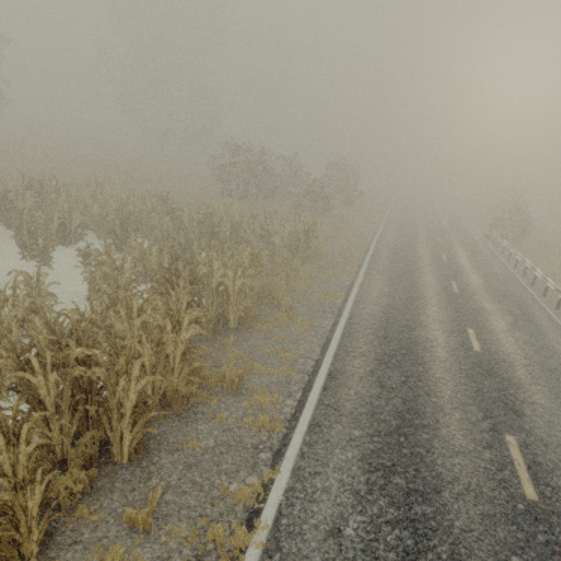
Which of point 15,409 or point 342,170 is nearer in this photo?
point 15,409

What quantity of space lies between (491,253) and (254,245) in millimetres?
18653

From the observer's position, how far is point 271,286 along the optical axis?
14.6 metres

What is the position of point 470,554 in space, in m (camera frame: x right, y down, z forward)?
(2.33, 3.36, 5.38)

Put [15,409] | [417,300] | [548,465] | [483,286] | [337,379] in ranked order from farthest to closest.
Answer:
1. [483,286]
2. [417,300]
3. [337,379]
4. [548,465]
5. [15,409]

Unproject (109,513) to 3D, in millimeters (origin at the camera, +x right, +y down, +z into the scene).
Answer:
(-2076, 2873, 5827)

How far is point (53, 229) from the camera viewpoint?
17.0 m

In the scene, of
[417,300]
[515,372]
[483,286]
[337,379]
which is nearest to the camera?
[337,379]

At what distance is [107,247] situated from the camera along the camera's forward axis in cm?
1405

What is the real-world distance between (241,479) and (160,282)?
19.2ft

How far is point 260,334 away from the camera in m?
11.8

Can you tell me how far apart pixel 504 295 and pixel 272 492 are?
49.9ft

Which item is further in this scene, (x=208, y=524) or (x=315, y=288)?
(x=315, y=288)

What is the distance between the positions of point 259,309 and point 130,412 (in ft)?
23.6

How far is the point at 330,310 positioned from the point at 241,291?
373cm

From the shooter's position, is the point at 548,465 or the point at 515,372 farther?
the point at 515,372

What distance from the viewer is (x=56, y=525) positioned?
557 cm

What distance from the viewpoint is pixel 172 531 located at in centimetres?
561

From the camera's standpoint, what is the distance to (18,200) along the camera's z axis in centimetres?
1792

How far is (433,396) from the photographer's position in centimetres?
927

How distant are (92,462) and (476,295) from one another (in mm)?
14852
